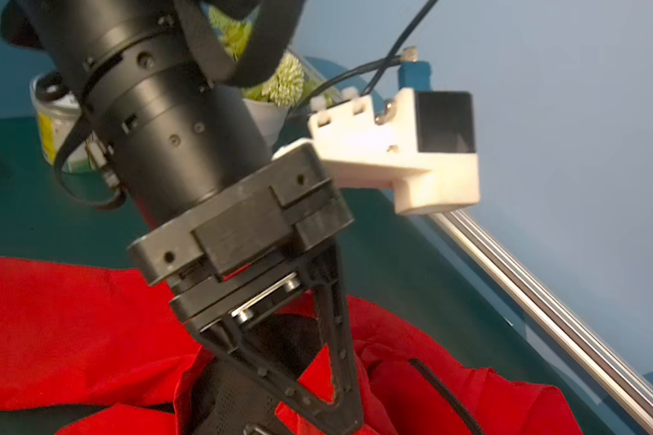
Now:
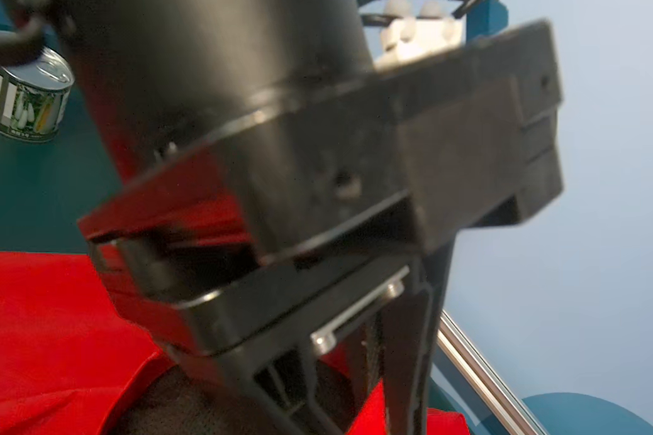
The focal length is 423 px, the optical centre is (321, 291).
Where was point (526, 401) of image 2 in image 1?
[646, 377]
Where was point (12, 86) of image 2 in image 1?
hidden
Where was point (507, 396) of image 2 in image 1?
[622, 375]
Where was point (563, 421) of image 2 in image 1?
out of view
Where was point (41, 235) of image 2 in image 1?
hidden
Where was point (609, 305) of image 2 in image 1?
out of view
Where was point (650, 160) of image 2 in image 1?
out of view
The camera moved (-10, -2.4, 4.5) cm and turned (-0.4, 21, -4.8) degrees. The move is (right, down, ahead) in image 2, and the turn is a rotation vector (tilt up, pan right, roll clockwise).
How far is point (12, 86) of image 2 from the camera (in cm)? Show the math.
Same point in image 1: hidden, so can't triangulate
Depth by eye ~ 39.3 cm
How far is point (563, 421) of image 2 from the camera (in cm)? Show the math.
Same point in image 1: out of view, so can't triangulate
Depth by eye ~ 56.2 cm
